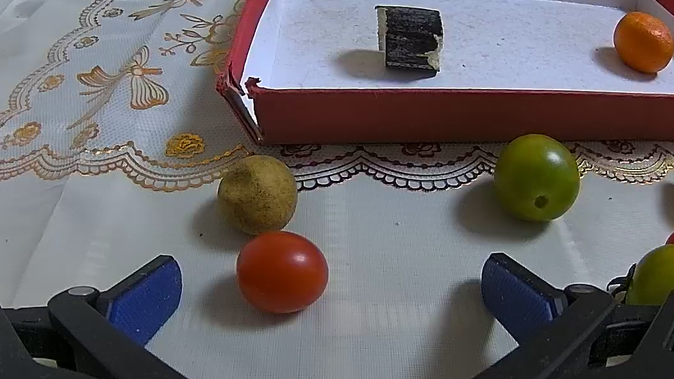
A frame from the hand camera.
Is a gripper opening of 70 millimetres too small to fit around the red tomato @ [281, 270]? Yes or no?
No.
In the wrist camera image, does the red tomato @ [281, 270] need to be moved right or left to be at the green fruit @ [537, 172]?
right
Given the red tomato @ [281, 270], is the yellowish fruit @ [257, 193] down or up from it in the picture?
up
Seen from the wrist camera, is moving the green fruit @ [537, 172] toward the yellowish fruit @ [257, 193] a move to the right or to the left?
left
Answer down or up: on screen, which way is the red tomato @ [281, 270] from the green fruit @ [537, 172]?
down
